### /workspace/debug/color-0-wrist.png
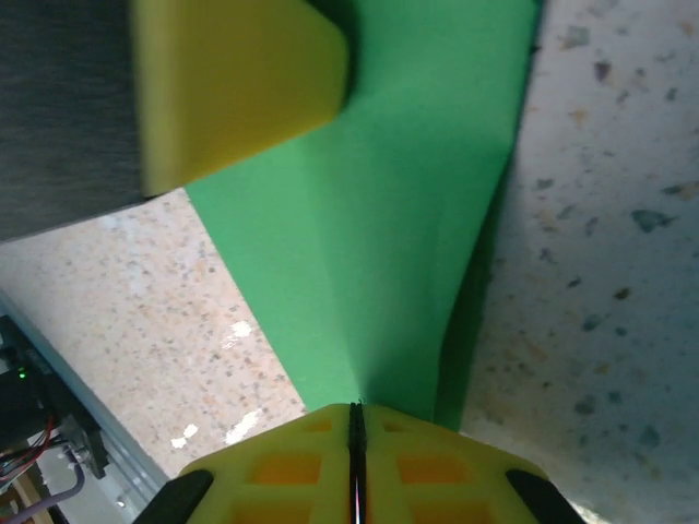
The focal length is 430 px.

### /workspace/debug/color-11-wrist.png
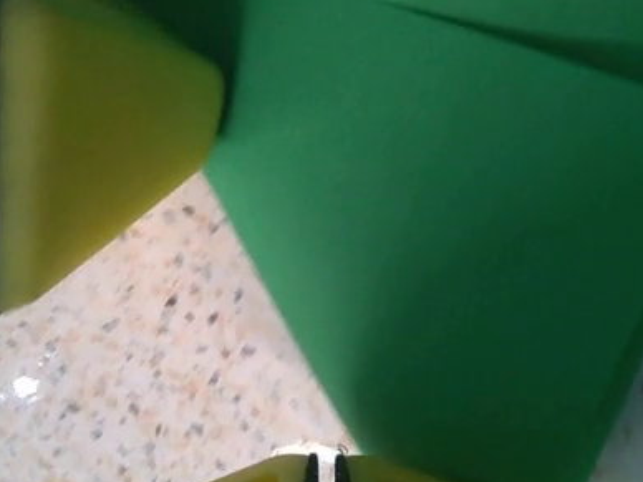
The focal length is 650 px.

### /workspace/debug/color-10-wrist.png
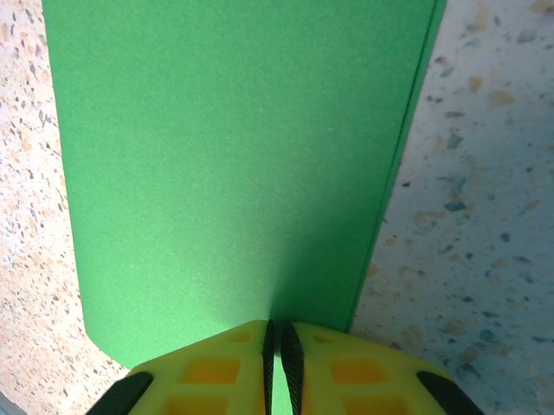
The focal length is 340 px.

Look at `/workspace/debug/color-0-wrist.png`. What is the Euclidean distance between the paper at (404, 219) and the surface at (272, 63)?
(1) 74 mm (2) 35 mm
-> 2
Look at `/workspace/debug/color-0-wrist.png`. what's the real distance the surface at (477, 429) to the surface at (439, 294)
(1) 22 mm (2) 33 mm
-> 2
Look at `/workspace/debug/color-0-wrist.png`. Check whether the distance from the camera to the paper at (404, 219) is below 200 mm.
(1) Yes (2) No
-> 1
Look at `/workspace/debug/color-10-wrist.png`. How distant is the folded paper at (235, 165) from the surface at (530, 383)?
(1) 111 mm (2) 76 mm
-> 2
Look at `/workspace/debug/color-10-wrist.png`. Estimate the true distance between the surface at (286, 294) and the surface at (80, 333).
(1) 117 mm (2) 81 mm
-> 1
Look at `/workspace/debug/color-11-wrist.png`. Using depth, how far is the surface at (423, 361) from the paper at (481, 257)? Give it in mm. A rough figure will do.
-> 19 mm
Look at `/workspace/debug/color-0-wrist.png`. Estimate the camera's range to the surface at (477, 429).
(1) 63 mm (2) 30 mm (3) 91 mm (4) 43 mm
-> 3
